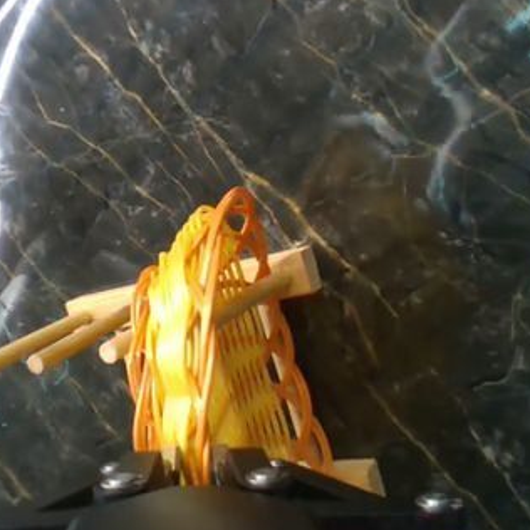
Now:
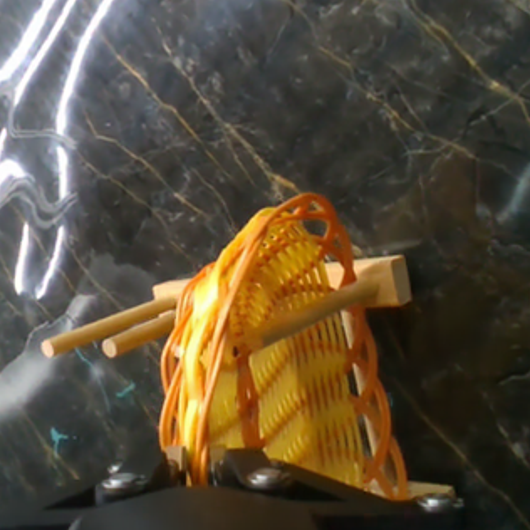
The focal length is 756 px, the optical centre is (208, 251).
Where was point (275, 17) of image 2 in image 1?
[256, 8]
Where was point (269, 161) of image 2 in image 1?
[242, 158]
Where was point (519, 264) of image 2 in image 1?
[500, 272]
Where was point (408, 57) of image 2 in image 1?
[397, 59]
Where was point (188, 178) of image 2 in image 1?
[152, 171]
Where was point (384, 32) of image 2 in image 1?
[373, 32]
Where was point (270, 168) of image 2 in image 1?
[244, 165]
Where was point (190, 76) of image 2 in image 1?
[158, 63]
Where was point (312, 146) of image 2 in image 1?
[290, 145]
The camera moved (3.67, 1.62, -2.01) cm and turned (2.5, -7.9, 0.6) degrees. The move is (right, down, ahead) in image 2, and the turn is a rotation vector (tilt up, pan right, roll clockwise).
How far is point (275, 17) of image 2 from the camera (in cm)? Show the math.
Same point in image 1: (256, 8)
Lens distortion: small
Corrected for the turn = (256, 8) rotated by (-2.5, 7.9, -0.6) degrees = (359, 39)
Shift in x = 359 - 275 = 84 px
Pixels from centre = 359 - 208 = 151 px
Depth = (focal length · move right - pixels from centre · move ahead) / shift = (756 · 3.67 - 151 · (-2.01)) / 84 = (2774.52 - (-303.51)) / 84 = 3078.03 / 84 = 36.6 cm
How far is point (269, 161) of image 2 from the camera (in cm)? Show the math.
Same point in image 1: (242, 158)
Lens distortion: small
Corrected for the turn = (242, 158) rotated by (-2.5, 7.9, -0.6) degrees = (347, 189)
Shift in x = 347 - 269 = 78 px
Pixels from centre = 347 - 208 = 139 px
Depth = (focal length · move right - pixels from centre · move ahead) / shift = (756 · 3.67 - 139 · (-2.01)) / 78 = (2774.52 - (-279.39)) / 78 = 3053.91 / 78 = 39.2 cm
